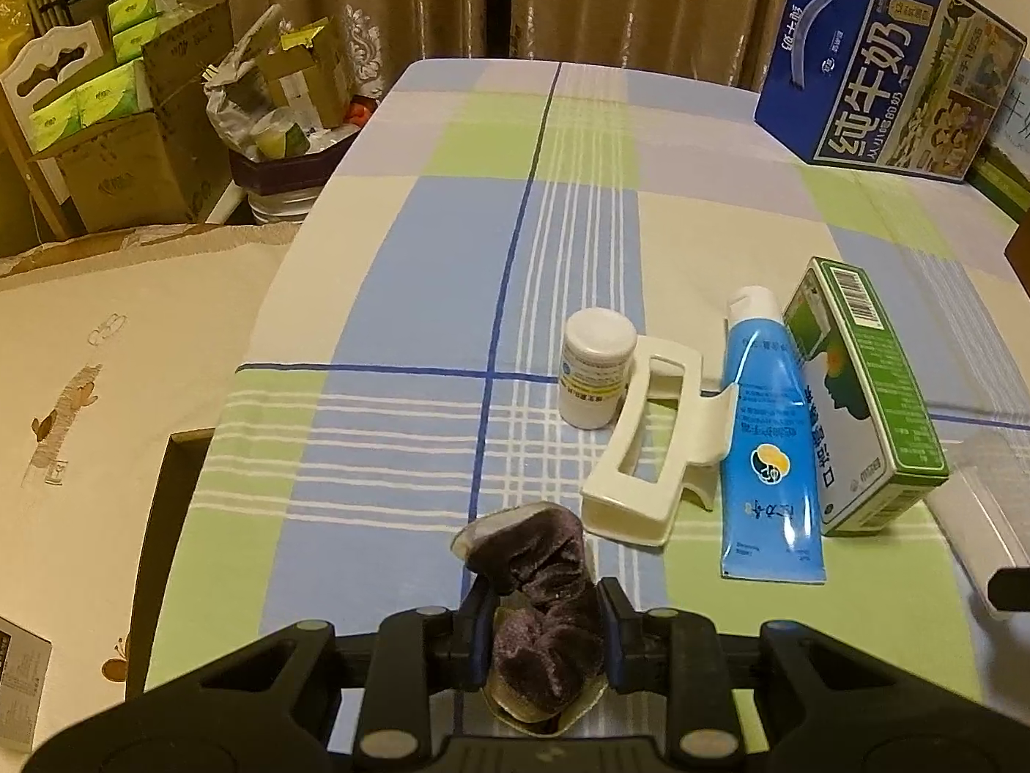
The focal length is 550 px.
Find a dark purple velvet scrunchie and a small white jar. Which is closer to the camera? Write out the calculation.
Dark purple velvet scrunchie: pixel (546, 596), depth ≈ 13.6 cm
Small white jar: pixel (597, 368), depth ≈ 20.1 cm
Compare the depths: 13.6 < 20.1
Answer: dark purple velvet scrunchie
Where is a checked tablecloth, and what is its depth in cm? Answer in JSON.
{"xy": [432, 299], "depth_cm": 26.5}
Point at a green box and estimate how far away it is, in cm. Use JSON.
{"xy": [868, 390], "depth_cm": 18.2}
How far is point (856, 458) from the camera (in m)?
0.19
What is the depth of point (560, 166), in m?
0.34
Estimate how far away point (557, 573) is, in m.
0.14
